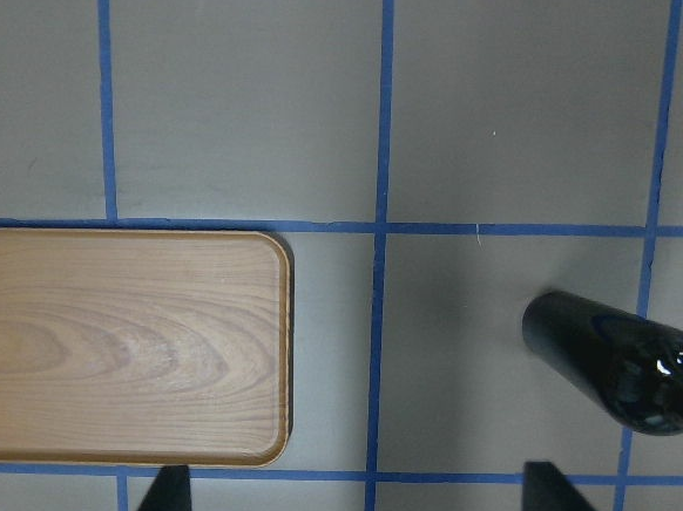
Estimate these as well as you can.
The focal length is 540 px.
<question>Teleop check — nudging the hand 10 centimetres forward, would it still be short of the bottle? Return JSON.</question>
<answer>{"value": true}</answer>
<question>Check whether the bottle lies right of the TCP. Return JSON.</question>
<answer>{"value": true}</answer>
